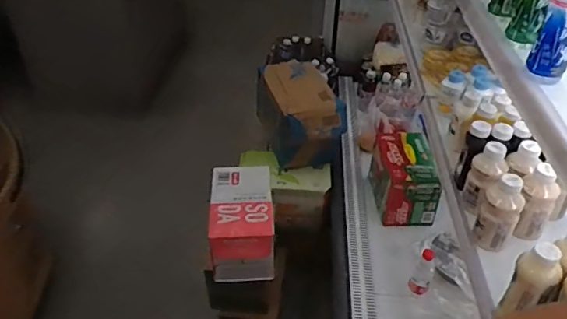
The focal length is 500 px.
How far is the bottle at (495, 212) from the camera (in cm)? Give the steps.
Edge pixels: (514, 174), (484, 249)
True span ≈ 15.6 cm
Apparent span = √((514 - 484)² + (249 - 174)²) = 81 px
Depth = focal length × true span / apparent span = 500 × 15.6 / 81 = 96.3 cm
